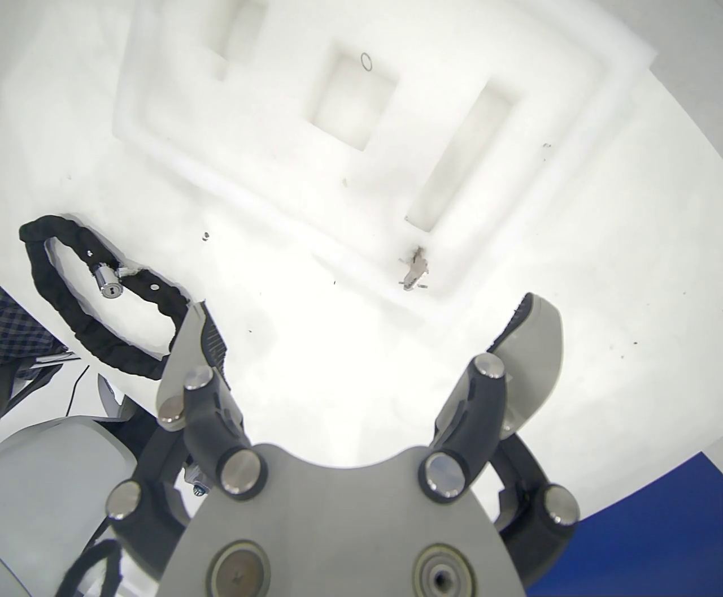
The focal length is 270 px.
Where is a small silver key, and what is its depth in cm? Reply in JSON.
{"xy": [416, 269], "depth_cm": 19.9}
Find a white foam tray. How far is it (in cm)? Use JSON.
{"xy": [186, 153], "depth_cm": 19.9}
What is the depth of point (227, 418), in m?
0.075
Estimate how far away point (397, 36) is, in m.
0.156
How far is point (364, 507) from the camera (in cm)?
5.3
